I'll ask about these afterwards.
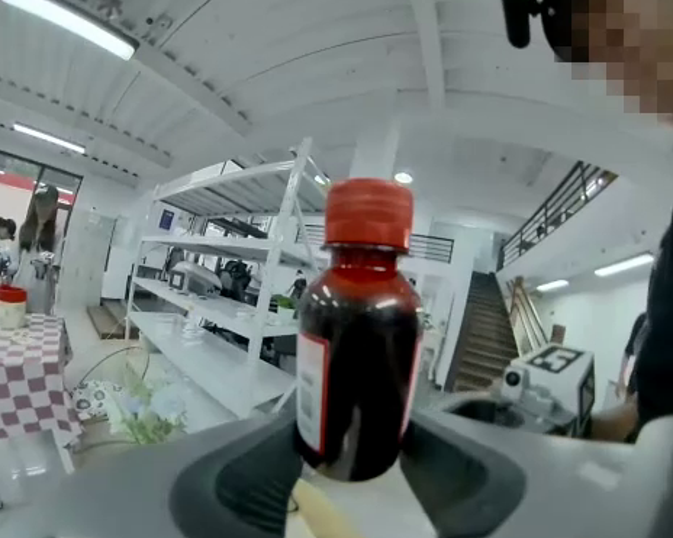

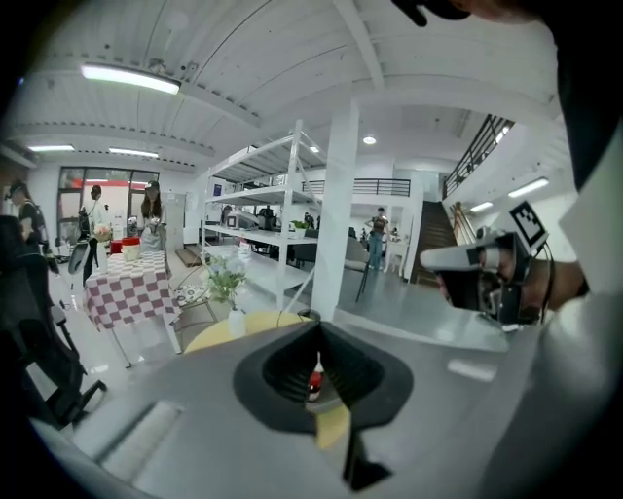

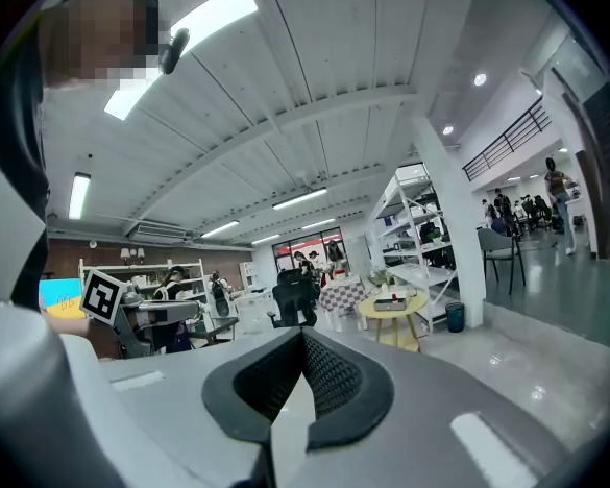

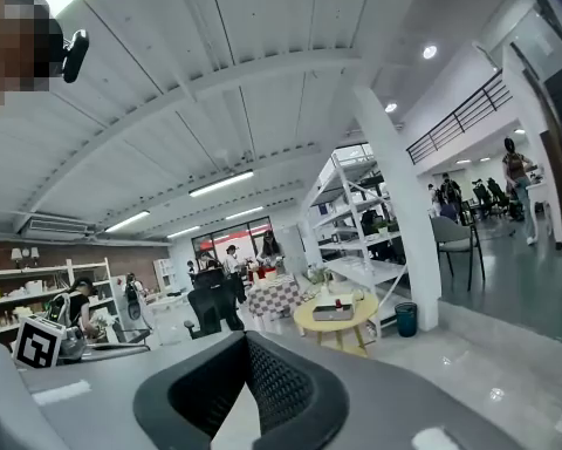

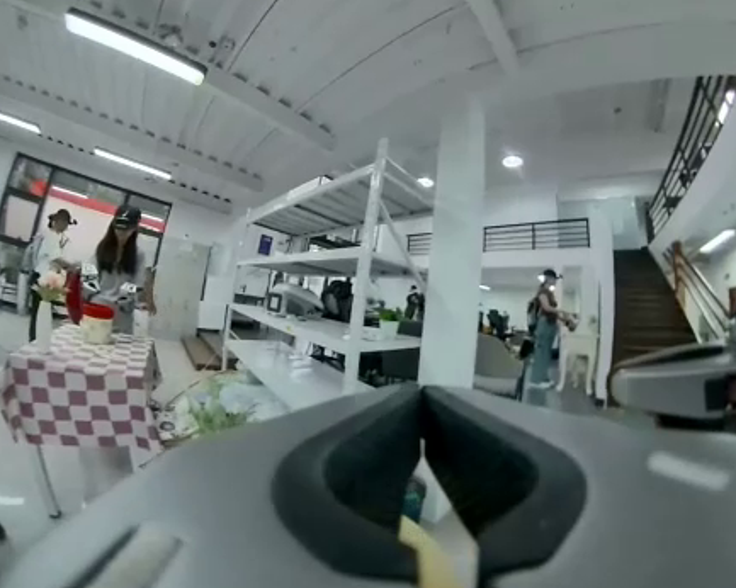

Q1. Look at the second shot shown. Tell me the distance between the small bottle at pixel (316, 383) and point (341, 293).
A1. 180 cm

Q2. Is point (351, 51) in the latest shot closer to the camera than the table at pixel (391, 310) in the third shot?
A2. no

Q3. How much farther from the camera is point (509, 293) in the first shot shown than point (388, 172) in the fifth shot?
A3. 325 cm

